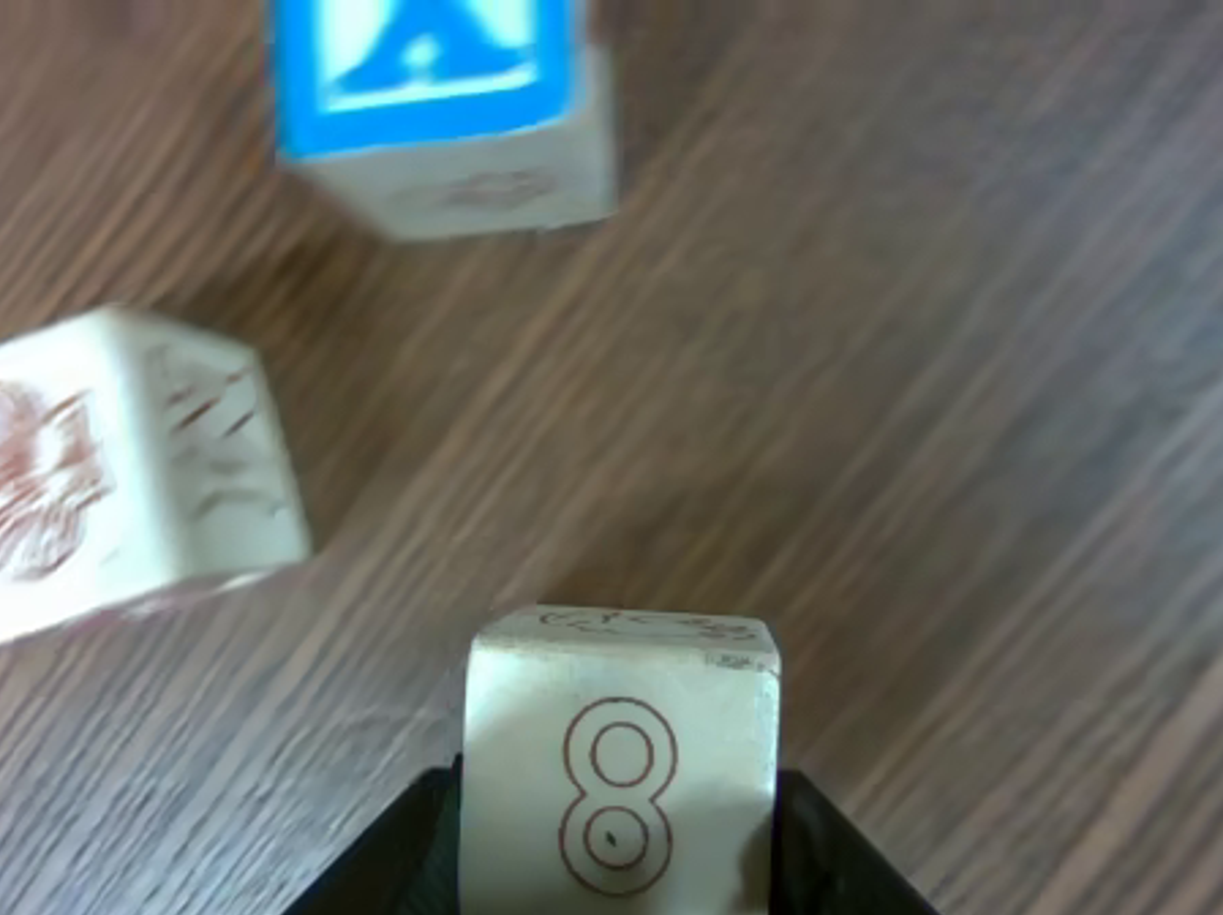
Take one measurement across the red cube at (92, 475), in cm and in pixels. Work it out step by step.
Real span ≈ 3.0 cm
Edge pixels: (52, 324), (126, 603)
Apparent span = √((126 − 52)² + (603 − 324)²) = 289 px
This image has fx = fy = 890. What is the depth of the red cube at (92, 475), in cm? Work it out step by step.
Distance from the camera = focal length × real span ÷ apparent span = 890 × 3.0 ÷ 289 = 9.2 cm
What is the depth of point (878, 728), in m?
0.109
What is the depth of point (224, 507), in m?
0.101
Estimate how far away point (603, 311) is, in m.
0.114
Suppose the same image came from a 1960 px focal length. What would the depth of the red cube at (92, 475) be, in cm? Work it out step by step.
Distance from the camera = focal length × real span ÷ apparent span = 1960 × 3.0 ÷ 289 = 20.3 cm
